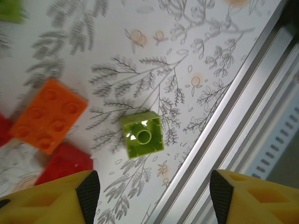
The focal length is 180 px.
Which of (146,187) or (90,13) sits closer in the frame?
(90,13)

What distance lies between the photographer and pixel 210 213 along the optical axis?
226mm

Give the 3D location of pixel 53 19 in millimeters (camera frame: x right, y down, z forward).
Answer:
(-71, -68, 131)

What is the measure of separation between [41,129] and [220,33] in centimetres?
17.4

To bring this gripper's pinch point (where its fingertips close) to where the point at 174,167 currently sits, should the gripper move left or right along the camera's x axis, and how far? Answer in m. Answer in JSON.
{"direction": "right", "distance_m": 0.024}

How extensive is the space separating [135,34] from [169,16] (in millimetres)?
34

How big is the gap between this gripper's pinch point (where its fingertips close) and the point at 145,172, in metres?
0.095

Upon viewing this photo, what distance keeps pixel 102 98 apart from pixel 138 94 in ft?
0.102

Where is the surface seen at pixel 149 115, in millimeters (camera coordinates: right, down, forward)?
(-1, 3, 154)

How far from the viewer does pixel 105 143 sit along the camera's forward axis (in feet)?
0.541

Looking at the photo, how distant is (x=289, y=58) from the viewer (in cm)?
20.2

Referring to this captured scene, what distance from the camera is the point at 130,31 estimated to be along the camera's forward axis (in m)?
0.148

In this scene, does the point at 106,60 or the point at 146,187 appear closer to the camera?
the point at 106,60

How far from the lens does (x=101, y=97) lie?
6.08 inches

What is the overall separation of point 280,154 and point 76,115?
254 millimetres

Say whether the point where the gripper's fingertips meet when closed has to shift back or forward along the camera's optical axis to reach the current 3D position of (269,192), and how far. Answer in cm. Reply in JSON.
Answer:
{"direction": "back", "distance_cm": 2.5}

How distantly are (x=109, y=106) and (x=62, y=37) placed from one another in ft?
0.210

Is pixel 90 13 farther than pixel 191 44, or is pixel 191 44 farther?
pixel 191 44

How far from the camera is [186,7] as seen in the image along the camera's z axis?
0.156 meters

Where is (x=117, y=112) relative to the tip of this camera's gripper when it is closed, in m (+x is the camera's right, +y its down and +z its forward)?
(-0.032, -0.034, 0.068)

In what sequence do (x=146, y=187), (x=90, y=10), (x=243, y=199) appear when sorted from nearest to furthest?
1. (x=243, y=199)
2. (x=90, y=10)
3. (x=146, y=187)

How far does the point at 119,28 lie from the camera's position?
0.476 feet

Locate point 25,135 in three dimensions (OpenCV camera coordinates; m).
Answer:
(-0.087, 0.016, 0.125)

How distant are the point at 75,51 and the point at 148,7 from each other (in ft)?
0.224

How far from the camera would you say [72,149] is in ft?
0.498

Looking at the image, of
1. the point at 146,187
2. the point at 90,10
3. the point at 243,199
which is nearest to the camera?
the point at 243,199

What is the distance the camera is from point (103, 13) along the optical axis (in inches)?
5.48
